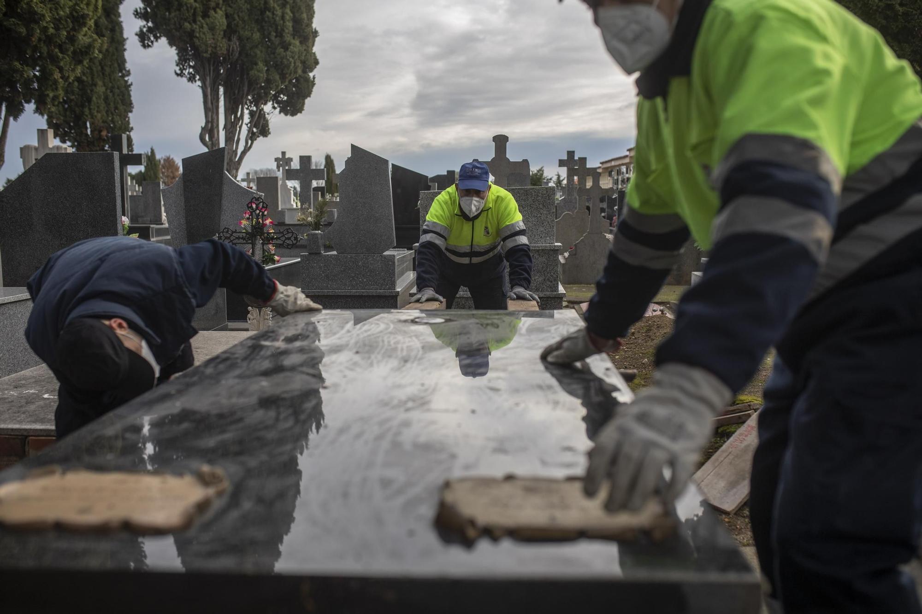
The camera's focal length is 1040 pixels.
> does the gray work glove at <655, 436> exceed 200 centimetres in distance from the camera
nope
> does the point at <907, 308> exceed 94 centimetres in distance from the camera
yep
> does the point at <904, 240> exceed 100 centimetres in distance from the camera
yep
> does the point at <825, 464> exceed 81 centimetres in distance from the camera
yep
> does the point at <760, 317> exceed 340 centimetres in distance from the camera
nope
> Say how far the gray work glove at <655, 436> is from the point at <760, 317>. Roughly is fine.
It's about 0.22 metres.
